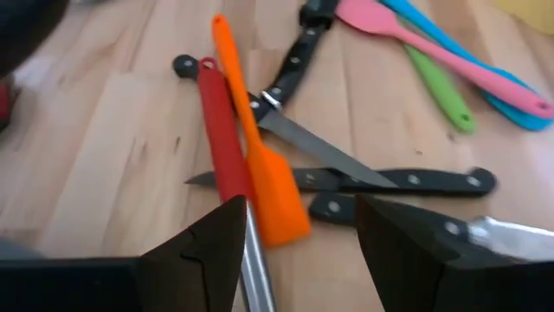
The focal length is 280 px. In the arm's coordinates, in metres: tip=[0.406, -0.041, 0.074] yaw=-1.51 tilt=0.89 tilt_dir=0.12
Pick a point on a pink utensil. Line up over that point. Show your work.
Pink utensil: pixel (511, 91)
Going straight down, the gripper lands at: (303, 254)
Error right in the image ≈ 0.165 m
Error up in the image ≈ 0.115 m
Image right, in the arm's axes = (cos(yaw), sin(yaw)) = (cos(-1.51), sin(-1.51)) = (0.061, -0.998)
Image up, in the arm's axes = (-sin(yaw), cos(yaw)) = (0.998, 0.061)
Move = error right × image right + error up × image up = 0.165 × (0.061, -0.998) + 0.115 × (0.998, 0.061) = (0.125, -0.158) m
New position = tip + move = (0.406, -0.041) + (0.125, -0.158) = (0.531, -0.199) m
Length of the move = √(0.125² + (-0.158)²) = 0.201 m
Lined up to begin with (within 0.02 m)? 0.201 ≥ 0.02, so no
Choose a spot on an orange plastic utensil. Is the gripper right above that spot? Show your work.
Orange plastic utensil: pixel (281, 215)
Going straight down, the gripper lands at: (303, 254)
Error right in the image ≈ -0.013 m
Error up in the image ≈ 0.022 m
Image right, in the arm's axes = (cos(yaw), sin(yaw)) = (cos(-1.51), sin(-1.51)) = (0.061, -0.998)
Image up, in the arm's axes = (-sin(yaw), cos(yaw)) = (0.998, 0.061)
Move = error right × image right + error up × image up = -0.013 × (0.061, -0.998) + 0.022 × (0.998, 0.061) = (0.021, 0.014) m
New position = tip + move = (0.406, -0.041) + (0.021, 0.014) = (0.427, -0.027) m
Length of the move = √(0.021² + 0.014²) = 0.025 m
Lined up (within 0.02 m)? 0.025 ≥ 0.02, so no
